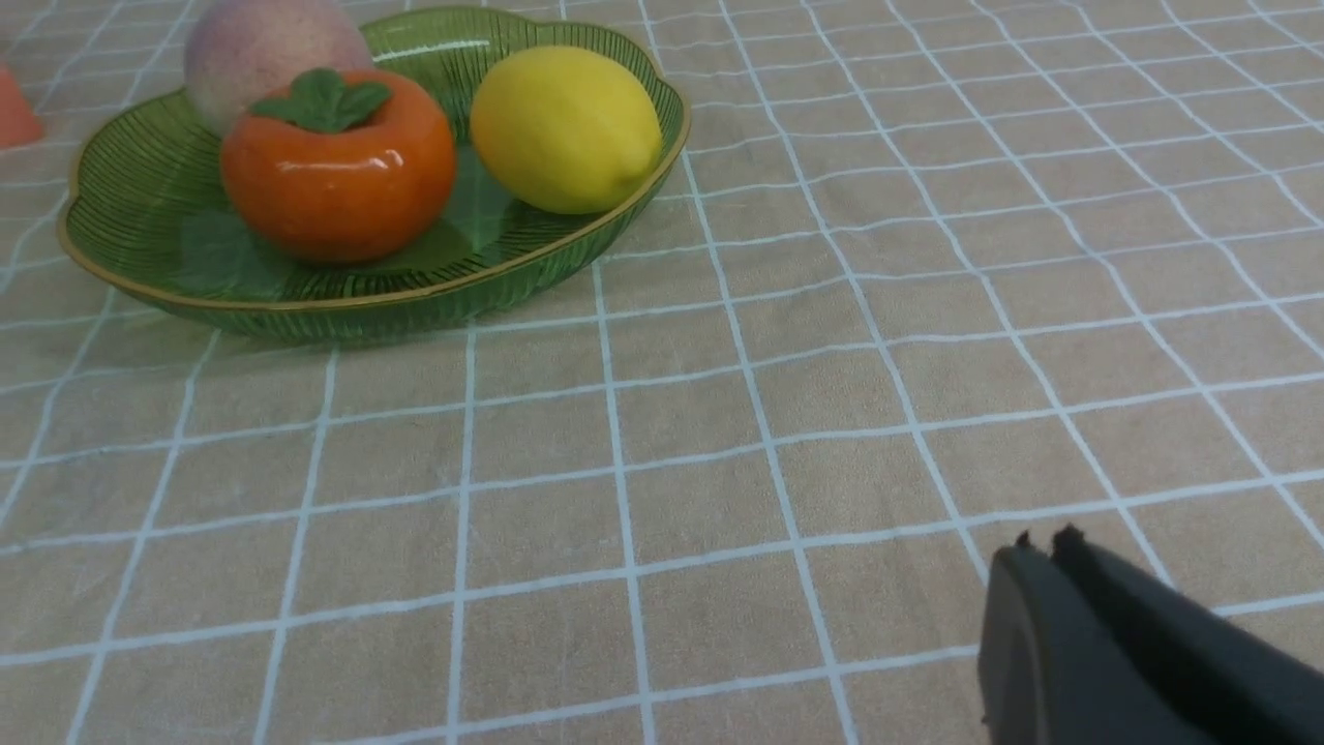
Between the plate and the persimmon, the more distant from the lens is the plate.
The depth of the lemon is 35.2 centimetres.
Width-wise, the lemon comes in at 7.5 centimetres.
